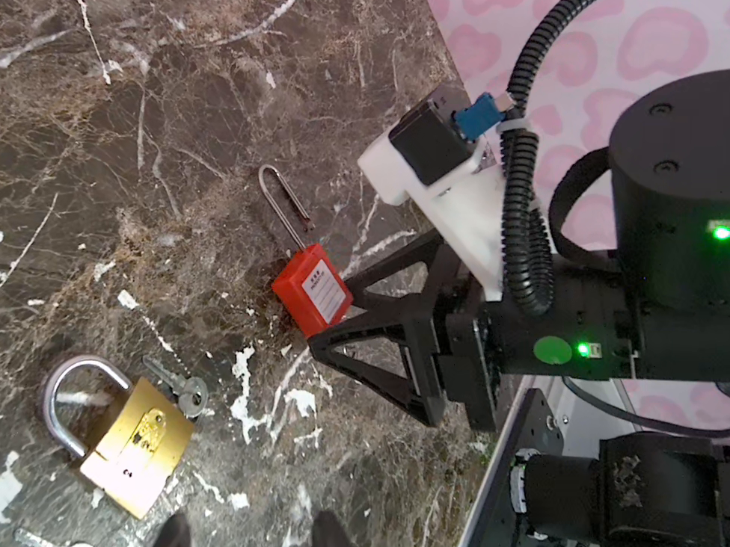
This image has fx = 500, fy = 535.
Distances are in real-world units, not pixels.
distance from pixel (32, 86) to pixel (307, 123) is roughly 0.198 meters
In camera coordinates, pixel (381, 177) has a depth of 0.245 meters.
The distance of pixel (623, 510) from pixel (381, 177) is about 0.317 meters.
A string stretched from pixel (575, 288) to pixel (467, 143) would measure 0.080 meters.
